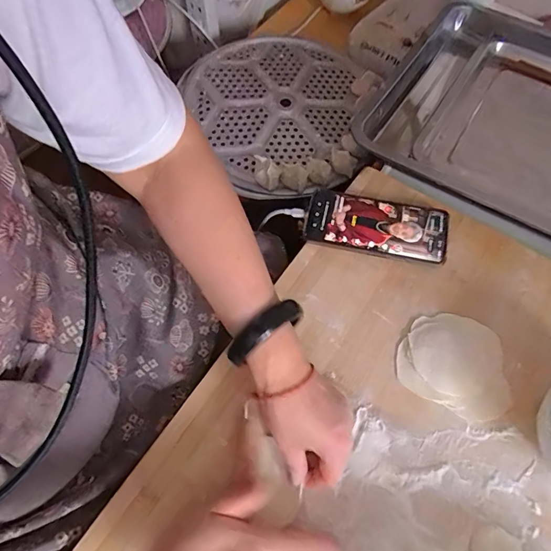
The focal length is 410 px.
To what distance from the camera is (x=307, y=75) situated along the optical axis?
0.709m

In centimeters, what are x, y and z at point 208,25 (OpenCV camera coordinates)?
(-12.3, -45.3, 73.7)

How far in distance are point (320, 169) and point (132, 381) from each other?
1.272 feet

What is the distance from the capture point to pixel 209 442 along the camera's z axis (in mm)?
389

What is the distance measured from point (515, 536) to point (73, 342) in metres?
0.431

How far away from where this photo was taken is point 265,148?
62.7 centimetres

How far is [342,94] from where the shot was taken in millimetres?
690

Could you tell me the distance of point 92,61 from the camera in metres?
0.229

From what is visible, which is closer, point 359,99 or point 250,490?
point 250,490

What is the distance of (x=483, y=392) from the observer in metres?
0.408

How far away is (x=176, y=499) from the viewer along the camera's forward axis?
0.374 metres

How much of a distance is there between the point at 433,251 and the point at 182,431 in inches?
13.22

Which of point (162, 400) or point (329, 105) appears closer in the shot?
point (162, 400)

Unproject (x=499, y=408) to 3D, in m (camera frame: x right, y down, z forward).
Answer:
(0.224, 0.132, 0.404)

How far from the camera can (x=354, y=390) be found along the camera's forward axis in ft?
1.343

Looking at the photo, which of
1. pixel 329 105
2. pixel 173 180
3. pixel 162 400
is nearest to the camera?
pixel 173 180

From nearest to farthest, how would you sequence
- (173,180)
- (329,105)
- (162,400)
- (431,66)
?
(173,180), (162,400), (329,105), (431,66)

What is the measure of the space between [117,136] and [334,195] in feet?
0.989

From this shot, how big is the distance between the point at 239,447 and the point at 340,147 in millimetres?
451

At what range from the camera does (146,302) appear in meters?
0.428

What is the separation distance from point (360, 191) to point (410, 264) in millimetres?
122

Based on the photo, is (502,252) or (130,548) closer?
(130,548)

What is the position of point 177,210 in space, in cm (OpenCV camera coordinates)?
(-7.6, -5.1, 31.4)
